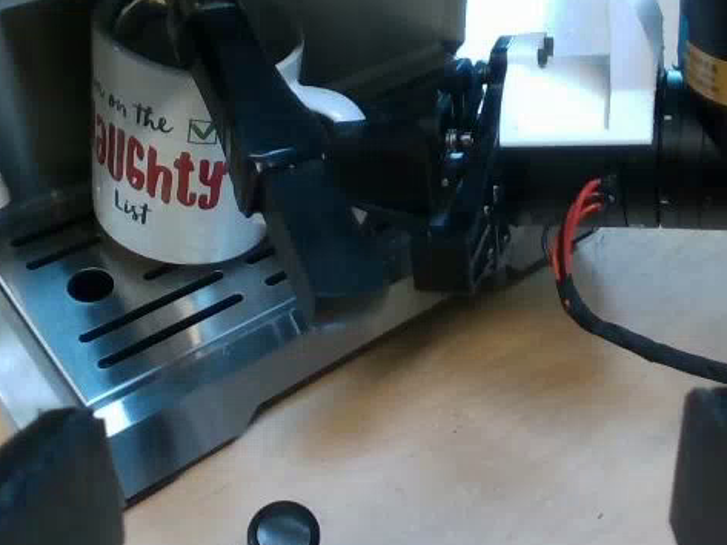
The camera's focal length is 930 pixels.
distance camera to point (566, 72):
333 mm
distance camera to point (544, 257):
498 mm
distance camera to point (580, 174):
325 mm
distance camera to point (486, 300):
482 mm
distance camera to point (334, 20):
465 mm
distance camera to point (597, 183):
324 mm
